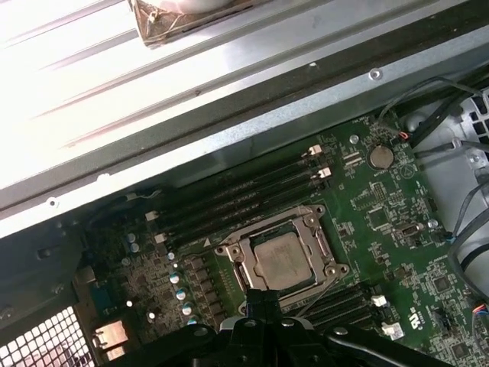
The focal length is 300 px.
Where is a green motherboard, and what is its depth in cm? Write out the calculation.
Pixel: (223, 235)
Edges: (139, 339), (445, 233)
Size in pixels = √((445 − 139)² + (339 − 233)²) = 324 px
Physical size ≈ 28.1 cm
Depth = focal length × physical size / size in pixels = 300 × 28.1 / 324 = 26.0 cm
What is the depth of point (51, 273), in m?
0.190
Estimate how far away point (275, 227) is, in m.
0.261
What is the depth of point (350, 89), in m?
0.119
